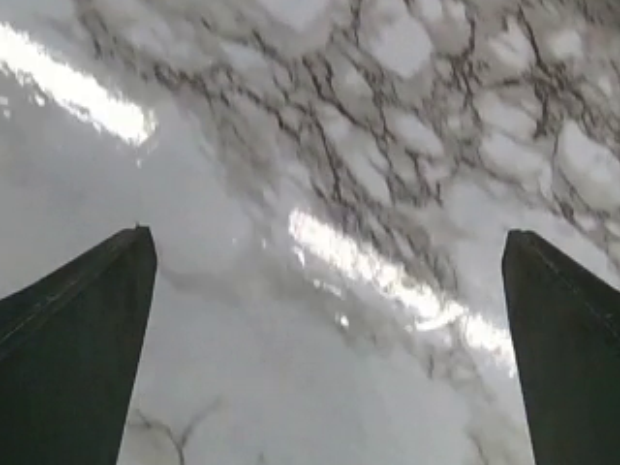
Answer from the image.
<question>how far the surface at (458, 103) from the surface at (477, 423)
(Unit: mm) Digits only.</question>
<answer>115</answer>
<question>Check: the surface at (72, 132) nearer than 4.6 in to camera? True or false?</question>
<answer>false</answer>
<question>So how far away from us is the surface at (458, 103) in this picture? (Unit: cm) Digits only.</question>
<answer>26.5</answer>
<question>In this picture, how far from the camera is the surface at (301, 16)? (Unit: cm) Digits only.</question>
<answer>24.6</answer>
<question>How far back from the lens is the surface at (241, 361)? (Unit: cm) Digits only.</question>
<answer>24.9</answer>
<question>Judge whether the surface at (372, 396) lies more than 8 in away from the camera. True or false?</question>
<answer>true</answer>
